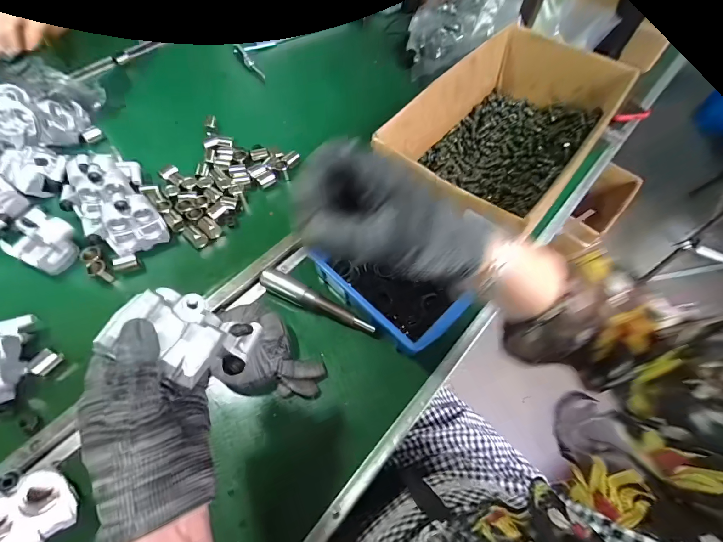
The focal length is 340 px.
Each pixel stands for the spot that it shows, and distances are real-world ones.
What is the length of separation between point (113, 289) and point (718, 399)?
0.64 m

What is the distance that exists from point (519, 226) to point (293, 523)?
0.40m

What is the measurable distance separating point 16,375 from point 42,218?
0.20m

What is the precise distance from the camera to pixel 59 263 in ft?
1.53

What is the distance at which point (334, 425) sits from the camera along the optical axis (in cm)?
39.5

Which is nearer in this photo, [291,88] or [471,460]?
[471,460]

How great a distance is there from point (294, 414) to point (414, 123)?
420 millimetres

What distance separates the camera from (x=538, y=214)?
0.38m

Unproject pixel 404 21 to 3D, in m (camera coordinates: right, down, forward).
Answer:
(0.108, -0.628, 0.850)

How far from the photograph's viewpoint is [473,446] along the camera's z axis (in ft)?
1.56

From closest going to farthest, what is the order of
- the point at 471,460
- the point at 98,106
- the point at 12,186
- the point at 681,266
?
1. the point at 471,460
2. the point at 12,186
3. the point at 98,106
4. the point at 681,266

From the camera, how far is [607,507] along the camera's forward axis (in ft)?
0.70

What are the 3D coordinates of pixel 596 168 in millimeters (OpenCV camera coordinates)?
(447, -194, 641)

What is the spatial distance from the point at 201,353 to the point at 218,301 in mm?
232

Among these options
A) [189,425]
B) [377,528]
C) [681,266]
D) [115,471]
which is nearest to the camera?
[115,471]

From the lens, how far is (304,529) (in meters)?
0.35

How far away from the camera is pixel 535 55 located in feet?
1.94

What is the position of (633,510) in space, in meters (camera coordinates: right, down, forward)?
(0.155, 0.136, 0.192)

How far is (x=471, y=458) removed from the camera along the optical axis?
0.46 metres

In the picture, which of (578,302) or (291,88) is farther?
(291,88)

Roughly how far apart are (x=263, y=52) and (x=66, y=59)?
41.7 centimetres

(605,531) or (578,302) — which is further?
(578,302)

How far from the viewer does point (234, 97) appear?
32.76 inches
